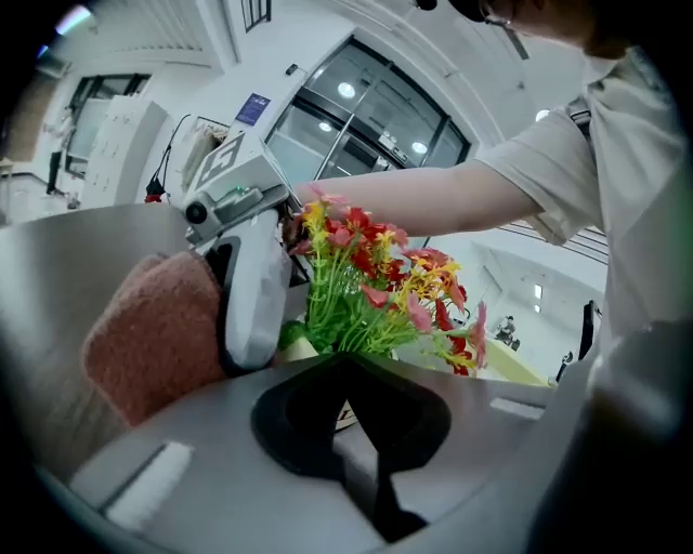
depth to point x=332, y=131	6.8 ft
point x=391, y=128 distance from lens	7.6 ft
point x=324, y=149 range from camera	7.0 ft
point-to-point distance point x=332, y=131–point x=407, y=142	4.7 ft
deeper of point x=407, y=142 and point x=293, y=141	point x=407, y=142
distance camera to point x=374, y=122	7.2 ft
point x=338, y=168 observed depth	7.5 ft
